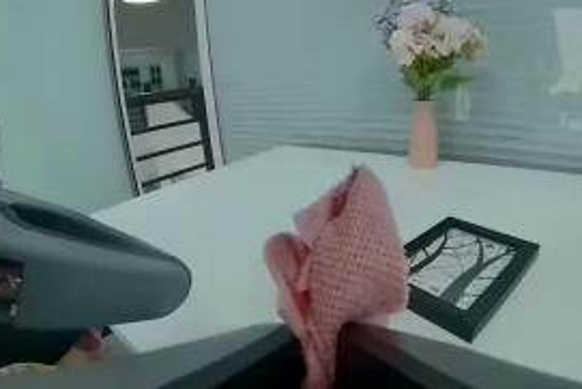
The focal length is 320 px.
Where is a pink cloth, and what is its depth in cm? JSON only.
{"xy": [344, 271], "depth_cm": 10.2}
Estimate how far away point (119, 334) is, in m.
0.235
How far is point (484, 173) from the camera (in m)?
0.548
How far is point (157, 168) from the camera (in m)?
2.053
